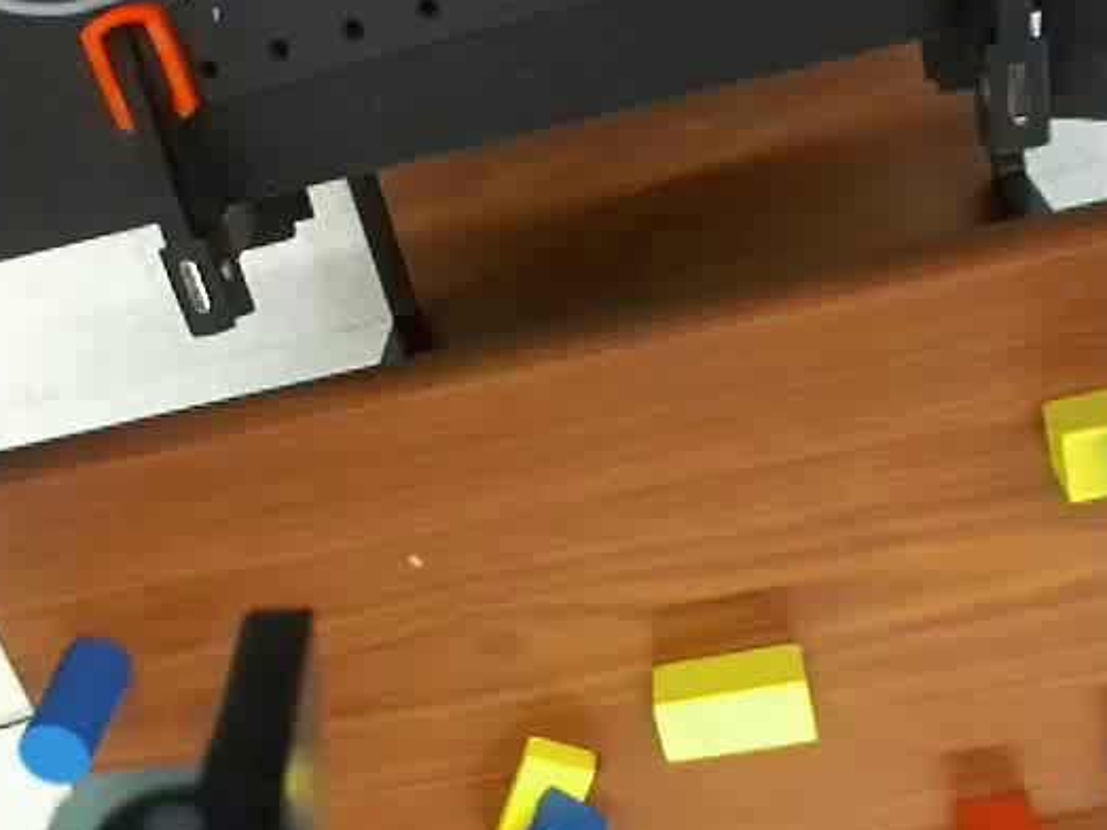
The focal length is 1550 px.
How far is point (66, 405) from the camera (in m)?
1.41
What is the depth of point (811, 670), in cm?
62.8
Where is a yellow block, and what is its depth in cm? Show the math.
Pixel: (731, 699)
Endpoints: (656, 717), (807, 691)
Span in the image = sqrt((807 - 656)^2 + (717 - 691)^2) = 153 px
Real span: about 6.0 cm
Distance = focal length * real span / span in the image = 1550 * 6.0 / 153 = 60.8 cm
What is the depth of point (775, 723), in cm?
61.2
